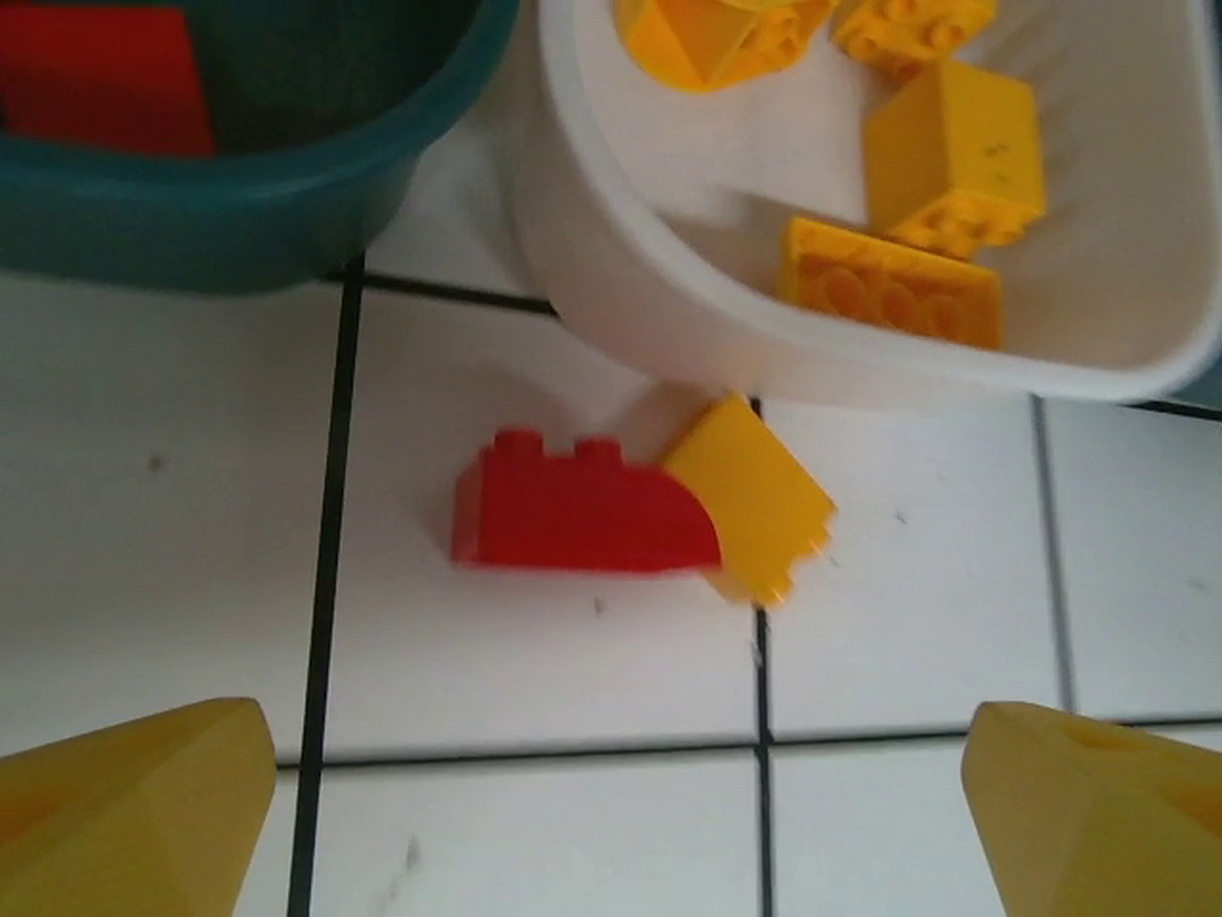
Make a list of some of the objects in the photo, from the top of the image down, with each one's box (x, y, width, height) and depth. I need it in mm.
teal plastic bin: [0, 0, 517, 294], 163 mm
white plastic bin: [517, 0, 705, 405], 115 mm
red toy block: [0, 4, 216, 155], 137 mm
yellow toy block: [863, 61, 183, 197], 188 mm
yellow toy block: [779, 218, 223, 132], 186 mm
yellow toy block: [661, 395, 175, 213], 171 mm
red toy block: [451, 430, 271, 143], 136 mm

